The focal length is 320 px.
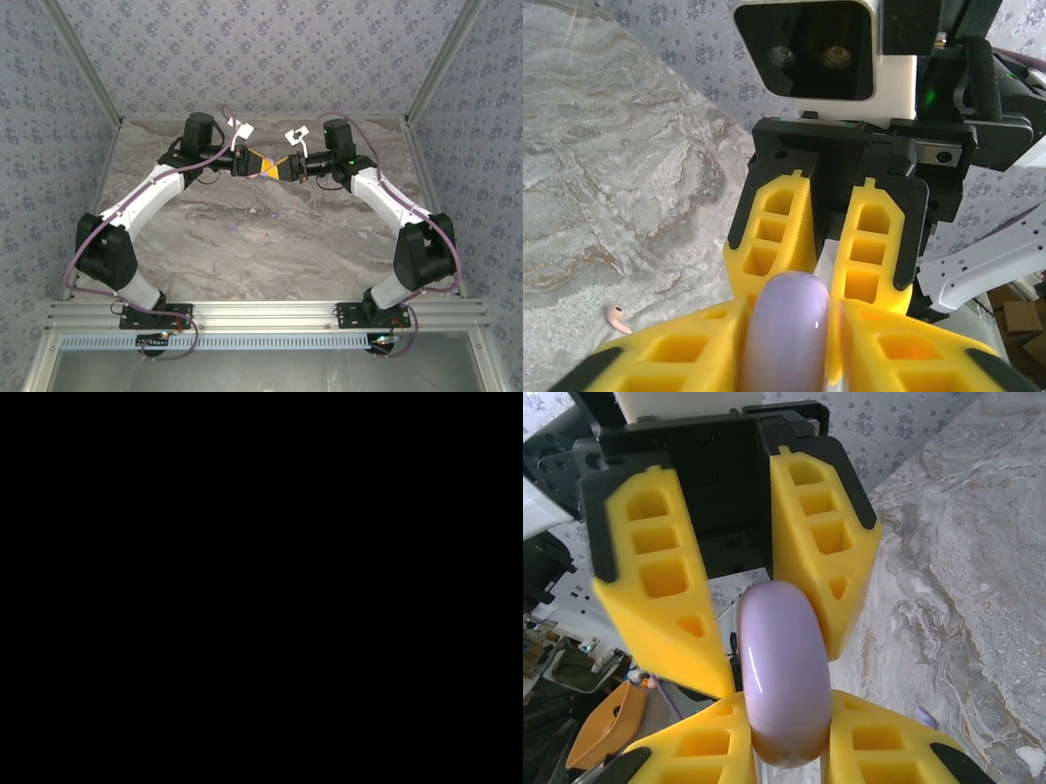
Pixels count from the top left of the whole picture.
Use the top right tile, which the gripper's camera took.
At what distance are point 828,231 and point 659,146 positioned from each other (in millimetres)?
396

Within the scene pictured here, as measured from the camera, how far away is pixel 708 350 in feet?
0.206

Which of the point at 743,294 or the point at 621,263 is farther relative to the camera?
the point at 621,263

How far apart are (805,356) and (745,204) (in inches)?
2.58

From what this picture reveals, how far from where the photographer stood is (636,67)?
0.557 metres

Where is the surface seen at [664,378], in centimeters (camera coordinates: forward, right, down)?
(5.5, -2.1, 3.2)

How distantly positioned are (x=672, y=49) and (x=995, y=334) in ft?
3.656

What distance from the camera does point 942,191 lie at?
0.139m

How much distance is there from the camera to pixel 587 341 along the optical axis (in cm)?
29.4

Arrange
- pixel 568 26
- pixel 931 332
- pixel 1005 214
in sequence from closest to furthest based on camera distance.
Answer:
pixel 931 332 < pixel 568 26 < pixel 1005 214

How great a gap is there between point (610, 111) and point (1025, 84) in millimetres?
492

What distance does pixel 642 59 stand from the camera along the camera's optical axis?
1.904 feet

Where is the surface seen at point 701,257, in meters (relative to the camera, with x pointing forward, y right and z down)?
(0.425, -0.115, 0.081)

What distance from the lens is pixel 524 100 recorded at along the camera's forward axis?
389 millimetres

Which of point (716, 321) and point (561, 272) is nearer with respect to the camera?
point (716, 321)

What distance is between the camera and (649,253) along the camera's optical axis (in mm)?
382

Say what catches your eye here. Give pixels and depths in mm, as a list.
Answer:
- case [788, 334]: 72 mm
- pale pink earbud [617, 316]: 314 mm

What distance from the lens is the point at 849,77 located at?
11.0cm
